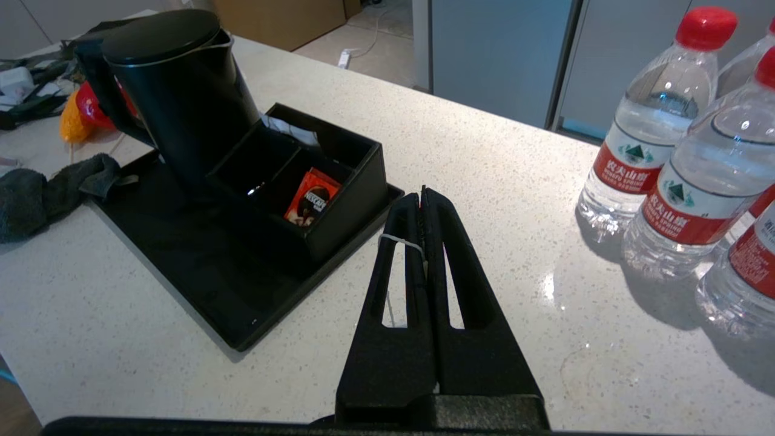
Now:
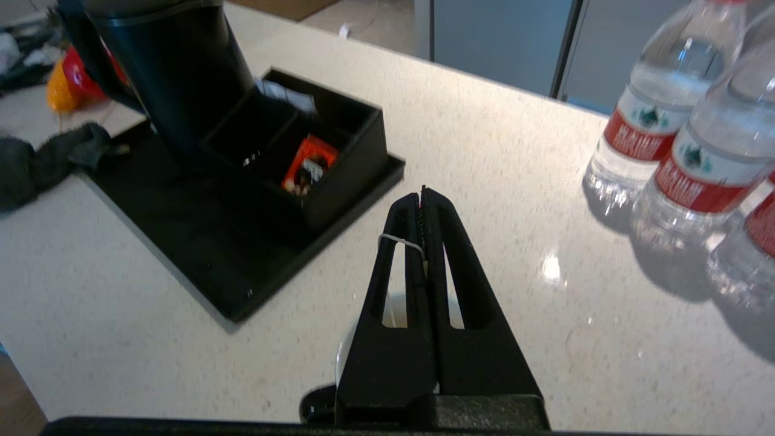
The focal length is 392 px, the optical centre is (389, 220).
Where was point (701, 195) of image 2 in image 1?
[686, 227]
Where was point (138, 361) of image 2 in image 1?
[145, 390]
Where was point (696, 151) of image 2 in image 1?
[679, 186]
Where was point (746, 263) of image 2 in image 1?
[732, 291]
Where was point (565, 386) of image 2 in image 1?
[560, 414]
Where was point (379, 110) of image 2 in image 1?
[379, 144]
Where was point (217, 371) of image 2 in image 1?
[222, 400]
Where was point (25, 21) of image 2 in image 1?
[40, 54]
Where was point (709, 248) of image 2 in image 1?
[698, 276]
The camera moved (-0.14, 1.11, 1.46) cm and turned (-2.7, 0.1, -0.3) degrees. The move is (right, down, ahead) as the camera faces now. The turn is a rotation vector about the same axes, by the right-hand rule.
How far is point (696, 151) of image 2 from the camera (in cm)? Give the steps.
Same point in image 1: (679, 186)
Lens distortion: small
Corrected for the turn = (679, 186) rotated by (2.7, -0.1, 0.3) degrees = (680, 169)
Shift in y = 169 - 151 = 18 px
Pixels from centre = 169 - 220 = -51 px
Depth = (focal length * move down - pixels from centre * move ahead) / shift = (392 * 1.11 - (-51) * 1.46) / 18 = (435.12 - (-74.46)) / 18 = 509.58 / 18 = 28.3 cm
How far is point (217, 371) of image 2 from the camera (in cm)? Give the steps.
Same point in image 1: (222, 400)
Lens distortion: small
Corrected for the turn = (222, 400) rotated by (2.7, -0.1, 0.3) degrees = (224, 377)
Shift in x = 224 - 217 = 7 px, too small to triangulate
Depth ~ 32.0 cm
